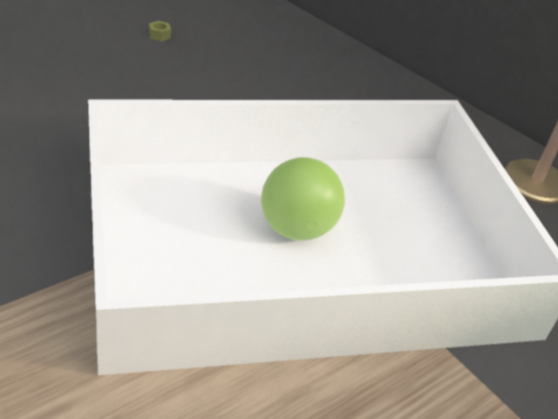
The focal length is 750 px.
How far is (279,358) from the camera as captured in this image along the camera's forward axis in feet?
1.95

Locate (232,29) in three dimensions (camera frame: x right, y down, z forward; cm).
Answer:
(-6.3, -24.2, 100.2)

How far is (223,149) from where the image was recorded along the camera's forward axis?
764 millimetres

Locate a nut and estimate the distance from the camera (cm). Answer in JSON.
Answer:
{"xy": [159, 30], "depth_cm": 94.4}

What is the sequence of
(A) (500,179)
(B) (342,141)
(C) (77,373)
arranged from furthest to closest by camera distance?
(B) (342,141) > (A) (500,179) > (C) (77,373)

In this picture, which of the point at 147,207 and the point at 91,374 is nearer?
the point at 91,374

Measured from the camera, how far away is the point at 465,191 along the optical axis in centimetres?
76.9

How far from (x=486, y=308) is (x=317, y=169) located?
0.18 m

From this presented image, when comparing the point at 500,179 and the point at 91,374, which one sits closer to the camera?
the point at 91,374

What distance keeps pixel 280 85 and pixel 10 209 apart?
0.37 metres

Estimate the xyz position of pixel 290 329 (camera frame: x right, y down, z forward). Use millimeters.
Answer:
(9, 92, 572)

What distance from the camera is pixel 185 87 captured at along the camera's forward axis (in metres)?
0.88

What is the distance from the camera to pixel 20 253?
0.64 metres

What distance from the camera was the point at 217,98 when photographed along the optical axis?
87.1cm

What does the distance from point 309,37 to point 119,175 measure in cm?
39.7

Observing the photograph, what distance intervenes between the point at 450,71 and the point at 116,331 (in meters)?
0.60

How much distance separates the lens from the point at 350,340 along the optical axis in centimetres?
59.7

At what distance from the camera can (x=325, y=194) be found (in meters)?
0.65
